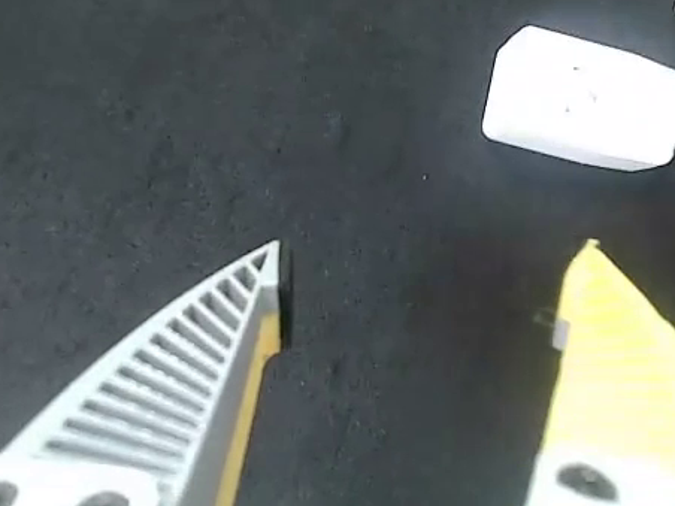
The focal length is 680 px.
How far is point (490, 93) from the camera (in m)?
0.194
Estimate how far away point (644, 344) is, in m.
0.097
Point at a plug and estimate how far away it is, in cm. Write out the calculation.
Pixel: (574, 99)
Edge pixels: (580, 161), (610, 49)
Size in the image = √((610 − 580)² + (161 − 49)²) = 116 px
Physical size ≈ 3.1 cm
Distance from the camera = focal length × physical size ÷ size in the image = 680 × 3.1 ÷ 116 = 18.2 cm
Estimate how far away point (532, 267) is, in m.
0.193
